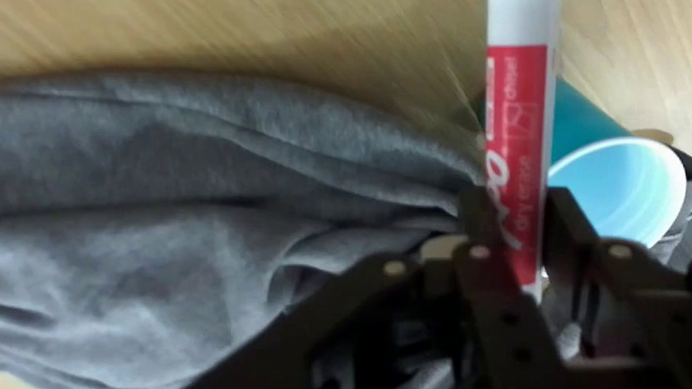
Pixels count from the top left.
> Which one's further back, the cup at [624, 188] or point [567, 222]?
The more distant is the cup at [624, 188].
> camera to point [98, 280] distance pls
37.4 centimeters or so.
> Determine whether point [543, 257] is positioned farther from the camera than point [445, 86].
no
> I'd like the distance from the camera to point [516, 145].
It's roughly 14.7 centimeters from the lens.
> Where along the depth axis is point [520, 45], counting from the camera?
Around 13.7 centimeters.
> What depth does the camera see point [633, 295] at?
I'd say 10.3 centimeters.
